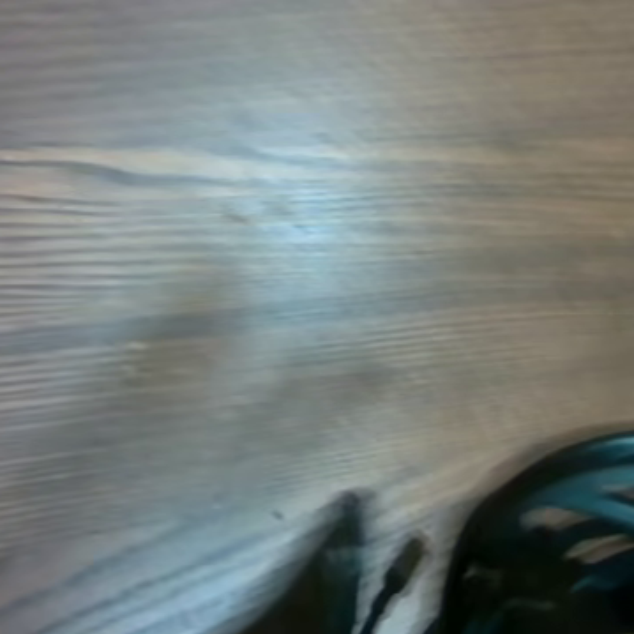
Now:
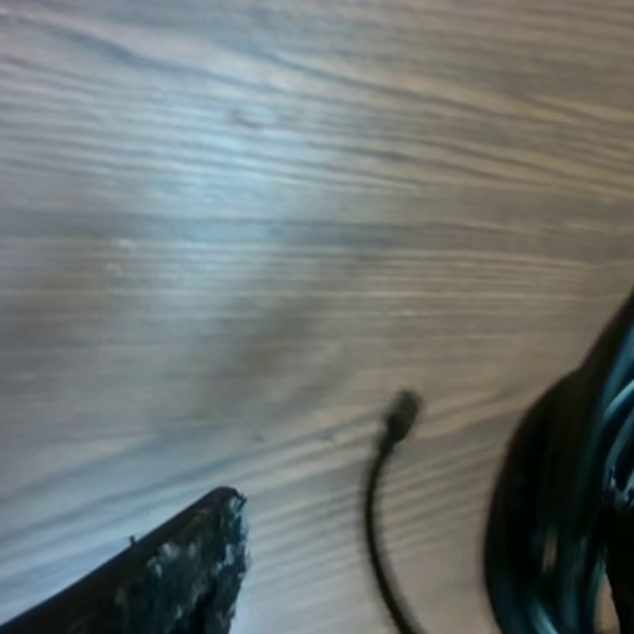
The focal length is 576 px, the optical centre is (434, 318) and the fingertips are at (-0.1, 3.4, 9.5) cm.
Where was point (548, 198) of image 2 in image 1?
[554, 241]
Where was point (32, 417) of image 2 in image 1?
[68, 513]
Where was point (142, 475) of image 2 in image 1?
[171, 560]
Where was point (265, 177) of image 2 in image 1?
[262, 266]
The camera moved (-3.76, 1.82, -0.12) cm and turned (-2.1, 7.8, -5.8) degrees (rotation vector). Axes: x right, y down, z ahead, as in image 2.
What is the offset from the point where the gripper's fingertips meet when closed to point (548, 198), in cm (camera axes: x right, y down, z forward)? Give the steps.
Match in image 1: (554, 241)
Lens distortion: small
Without the rotation = (554, 241) rotated by (2.1, -7.8, 5.8) degrees = (483, 230)
Shift in x = 483 - 548 = -65 px
Pixels from centre = 483 - 434 = 49 px
Depth = (focal length * move right - pixels from centre * move ahead) / shift = (576 * (-3.76) - 49 * (-0.12)) / (-65) = (-2165.76 - (-5.88)) / (-65) = -2159.88 / (-65) = 33.2 cm
Right of the camera = (x - centre x) * depth / focal length = (548 - 434) * 33.2 / 576 = 6.6 cm
Down from the camera = (y - centre y) * depth / focal length = (198 - 318) * 33.2 / 576 = -6.9 cm
From the fingertips = (right, down, depth) - fingertips = (6.6, -6.9, 33.2) - (-0.1, 3.4, 9.5) = (6.7, -10.3, 23.7) cm
Is that point where the fingertips would close? no
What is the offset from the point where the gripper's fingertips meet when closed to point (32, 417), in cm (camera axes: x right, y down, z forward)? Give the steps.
Match in image 1: (68, 513)
Lens distortion: small
Without the rotation = (68, 513) rotated by (2.1, -7.8, 5.8) degrees = (-68, 464)
Shift in x = -68 - 32 = -100 px
Pixels from centre = -68 - 434 = -502 px
Depth = (focal length * move right - pixels from centre * move ahead) / shift = (576 * (-3.76) - (-502) * (-0.12)) / (-100) = (-2165.76 - 60.24) / (-100) = -2226 / (-100) = 22.3 cm
Right of the camera: about -15.8 cm
Down from the camera: about 3.9 cm
From the fingertips = (right, down, depth) - fingertips = (-15.8, 3.9, 22.3) - (-0.1, 3.4, 9.5) = (-15.7, 0.5, 12.8) cm
Is that point where the fingertips would close? no
